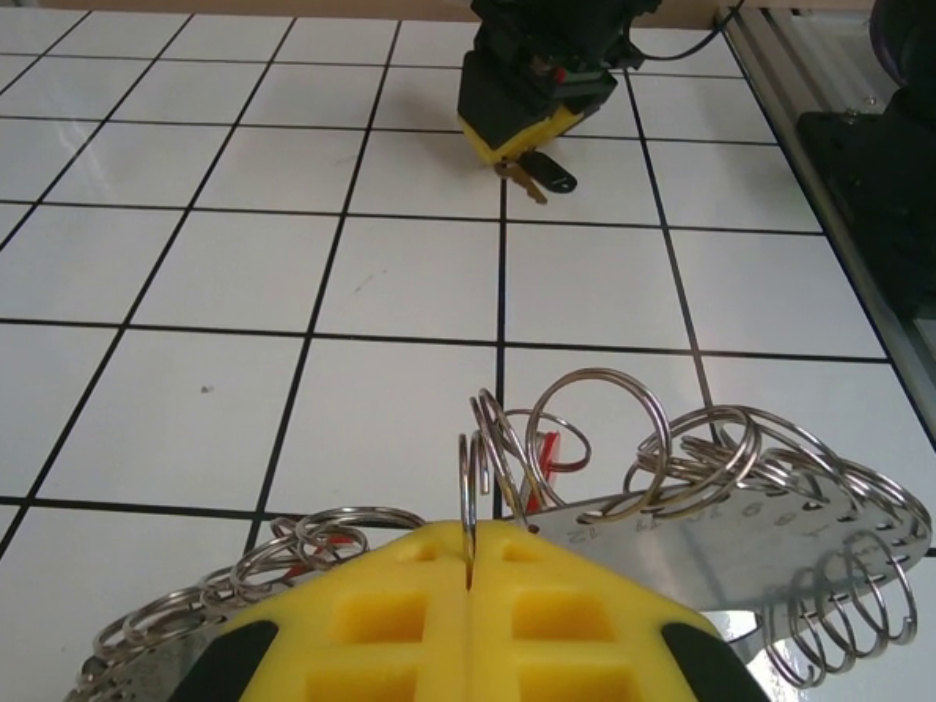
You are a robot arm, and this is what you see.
Is the gripper's aim off the thin metal key by no more than 20 millimeters? Reply YES or NO. NO
Please estimate how far the thin metal key lies ahead of the gripper tips along its pointing axis. Answer in mm. A rough figure will do. 357 millimeters
